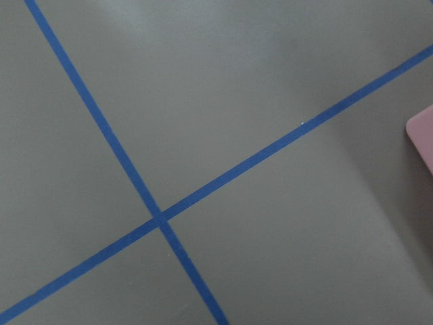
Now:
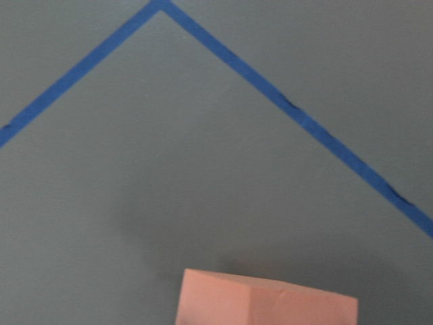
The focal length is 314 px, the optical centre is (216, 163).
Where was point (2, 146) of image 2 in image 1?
[26, 308]
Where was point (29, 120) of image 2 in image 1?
[47, 293]
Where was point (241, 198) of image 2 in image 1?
out of view
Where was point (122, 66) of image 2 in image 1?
[119, 268]
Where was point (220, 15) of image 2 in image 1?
[201, 243]
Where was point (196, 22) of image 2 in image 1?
[182, 244]
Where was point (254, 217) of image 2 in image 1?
out of view
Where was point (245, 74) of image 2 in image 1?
[204, 296]
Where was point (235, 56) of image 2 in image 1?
[201, 279]
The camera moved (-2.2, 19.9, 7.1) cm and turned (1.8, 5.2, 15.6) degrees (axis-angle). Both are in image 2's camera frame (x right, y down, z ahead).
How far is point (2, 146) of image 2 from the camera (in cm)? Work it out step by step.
Match in image 1: (26, 308)
Lens distortion: small
With the camera's turn undone = (26, 308) rotated by (-1.8, -5.2, -15.6) degrees = (33, 382)
Parallax in y = 382 − 146 = 236 px
Pixels from centre = 382 − 163 = 219 px
Depth = (focal length × move down − pixels from centre × move ahead) / parallax = (314 × 19.9 − 219 × 7.1) / 236 = (6248.6 − 1554.9) / 236 = 4693.7 / 236 = 19.9 cm
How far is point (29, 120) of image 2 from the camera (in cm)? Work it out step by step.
Match in image 1: (47, 293)
Lens distortion: small
With the camera's turn undone = (47, 293) rotated by (-1.8, -5.2, -15.6) degrees = (52, 359)
Parallax in y = 359 − 120 = 239 px
Pixels from centre = 359 − 163 = 196 px
Depth = (focal length × move down − pixels from centre × move ahead) / parallax = (314 × 19.9 − 196 × 7.1) / 239 = (6248.6 − 1391.6) / 239 = 4857 / 239 = 20.3 cm
